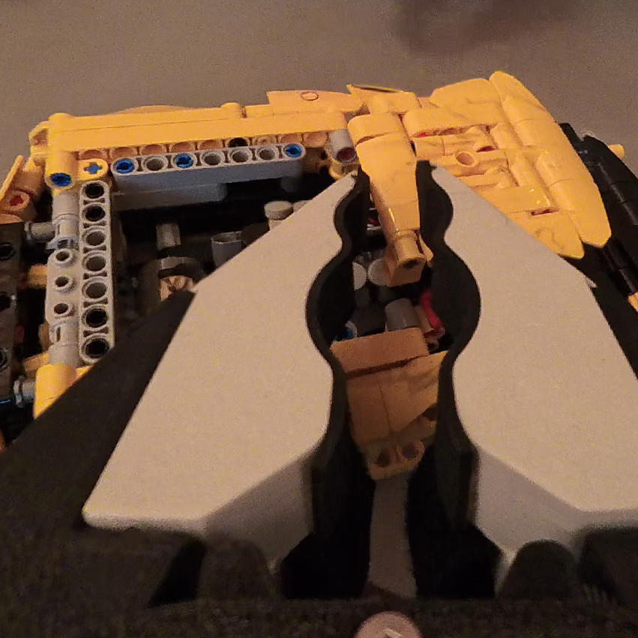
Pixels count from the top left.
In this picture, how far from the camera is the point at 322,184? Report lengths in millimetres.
Looks like 187 mm.
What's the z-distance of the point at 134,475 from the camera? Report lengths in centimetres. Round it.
Close to 7 cm.
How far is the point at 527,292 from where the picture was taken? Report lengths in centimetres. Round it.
Its depth is about 9 cm.
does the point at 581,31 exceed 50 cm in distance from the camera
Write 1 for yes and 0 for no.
0
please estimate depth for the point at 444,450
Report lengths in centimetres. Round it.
That's 8 cm.
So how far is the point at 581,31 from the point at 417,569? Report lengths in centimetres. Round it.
That's roughly 28 cm.
